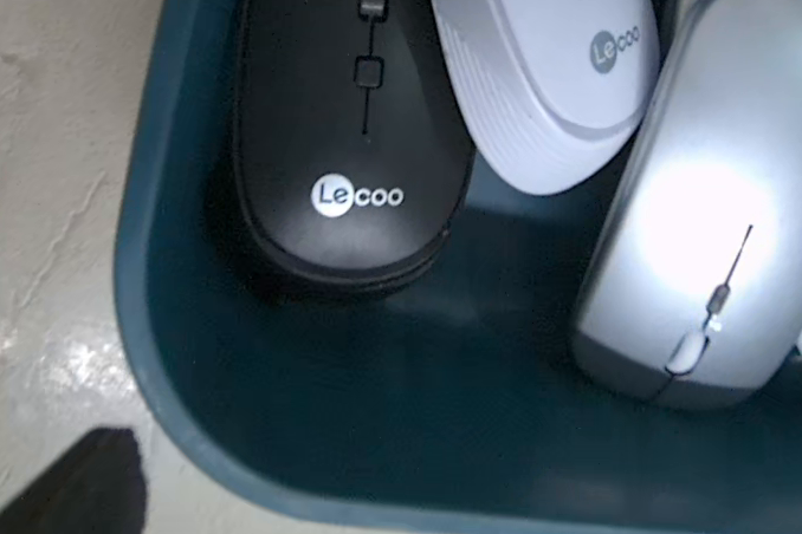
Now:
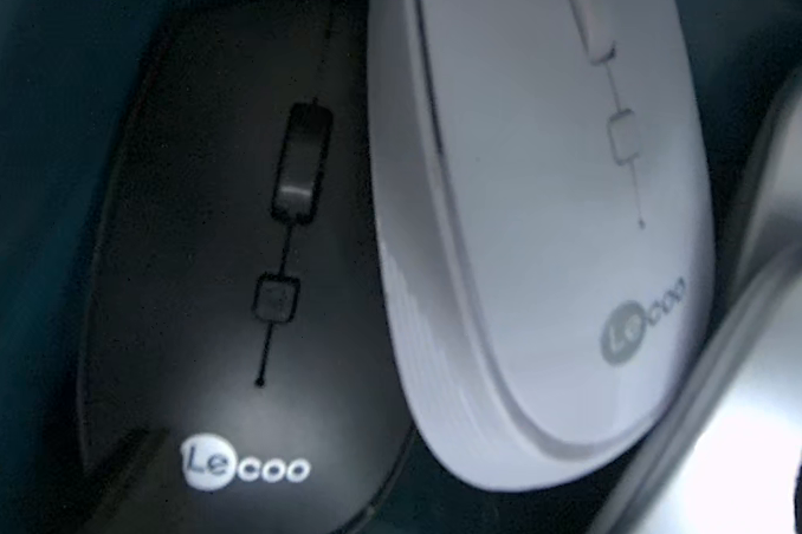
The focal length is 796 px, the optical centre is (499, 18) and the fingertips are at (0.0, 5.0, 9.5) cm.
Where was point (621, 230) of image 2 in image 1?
out of view
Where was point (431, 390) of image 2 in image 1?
[483, 107]
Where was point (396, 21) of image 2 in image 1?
out of view
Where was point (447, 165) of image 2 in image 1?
out of view
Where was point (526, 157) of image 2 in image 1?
out of view
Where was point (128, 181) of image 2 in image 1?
[254, 15]
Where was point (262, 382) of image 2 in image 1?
[365, 131]
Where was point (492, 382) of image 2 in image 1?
[526, 81]
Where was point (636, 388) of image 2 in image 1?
[618, 95]
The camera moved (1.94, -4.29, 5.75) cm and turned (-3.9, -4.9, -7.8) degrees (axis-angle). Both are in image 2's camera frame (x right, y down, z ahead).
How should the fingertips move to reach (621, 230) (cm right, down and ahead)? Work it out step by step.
In image 1: out of view, so can't triangulate
Depth by eye ≈ 11.4 cm
Right of the camera = (x − centre x) × depth ÷ focal length = (621 − 499) × 11.4 ÷ 796 = 1.7 cm
Down from the camera = (y − centre y) × depth ÷ focal length = (230 − 18) × 11.4 ÷ 796 = 3.0 cm
From the fingertips = (right, down, depth) − fingertips = (1.7, 3.0, 11.4) − (0.0, 5.0, 9.5) = (1.7, -2.0, 1.9) cm
Would the fingertips close on that exact spot? no
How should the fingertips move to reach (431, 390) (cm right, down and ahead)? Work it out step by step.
In image 1: (483, 107)
Lens distortion: small
Corrected for the turn = (483, 107) rotated by (3.9, 4.9, 7.8) degrees = (543, 54)
Disparity in y = 54 − 390 = -336 px
Pixels from centre = 54 − 18 = 36 px
Depth = (focal length × move down − pixels from centre × move ahead) ÷ disparity = (796 × (-4.29) − 36 × 5.75) ÷ (-336) = (-3414.84 − 207) ÷ (-336) = -3621.84 ÷ (-336) = 10.8 cm
Right of the camera ≈ -0.9 cm
Down from the camera ≈ 4.7 cm
From the fingertips = (right, down, depth) − fingertips = (-0.9, 4.7, 10.8) − (0.0, 5.0, 9.5) = (-0.9, -0.3, 1.3) cm
Would the fingertips close on that exact spot? maybe
